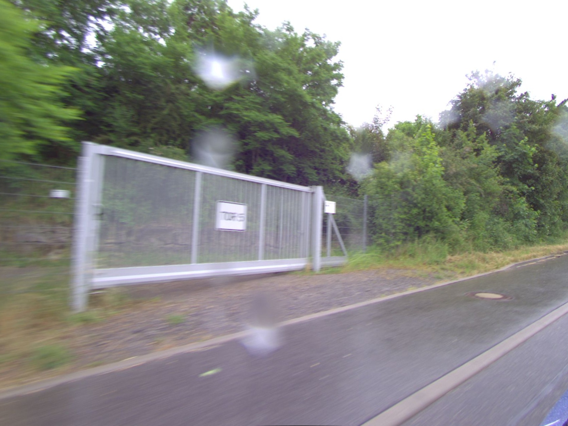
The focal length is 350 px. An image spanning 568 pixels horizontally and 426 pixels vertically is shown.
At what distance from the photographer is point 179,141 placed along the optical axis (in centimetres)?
1327

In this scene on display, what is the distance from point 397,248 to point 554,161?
11.7 metres

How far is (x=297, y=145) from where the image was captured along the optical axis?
1756 cm

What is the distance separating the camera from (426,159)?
11.2 m

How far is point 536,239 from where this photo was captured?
1430 cm

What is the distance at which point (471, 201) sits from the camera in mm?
11833

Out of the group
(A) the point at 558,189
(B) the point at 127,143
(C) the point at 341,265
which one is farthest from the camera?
(A) the point at 558,189

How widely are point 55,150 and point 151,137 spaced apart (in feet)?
10.0

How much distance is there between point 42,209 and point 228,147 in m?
6.35

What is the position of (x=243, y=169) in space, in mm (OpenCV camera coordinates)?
(-1718, -1793, 15233)

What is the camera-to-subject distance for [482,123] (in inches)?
627

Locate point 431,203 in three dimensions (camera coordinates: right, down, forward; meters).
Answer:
(4.59, -0.27, 10.73)

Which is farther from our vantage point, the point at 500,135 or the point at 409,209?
the point at 500,135

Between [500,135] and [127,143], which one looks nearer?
[127,143]

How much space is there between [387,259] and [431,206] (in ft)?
7.53

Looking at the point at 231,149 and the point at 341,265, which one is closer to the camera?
the point at 341,265

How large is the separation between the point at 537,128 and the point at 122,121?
1755 centimetres

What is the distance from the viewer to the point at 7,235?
9.41 m

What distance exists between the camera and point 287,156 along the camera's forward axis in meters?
15.9

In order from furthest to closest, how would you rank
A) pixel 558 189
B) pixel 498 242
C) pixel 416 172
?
pixel 558 189 → pixel 498 242 → pixel 416 172

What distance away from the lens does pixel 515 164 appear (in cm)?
1478

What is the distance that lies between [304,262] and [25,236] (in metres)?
7.32

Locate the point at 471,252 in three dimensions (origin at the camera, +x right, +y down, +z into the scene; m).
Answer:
(5.63, 1.15, 10.32)
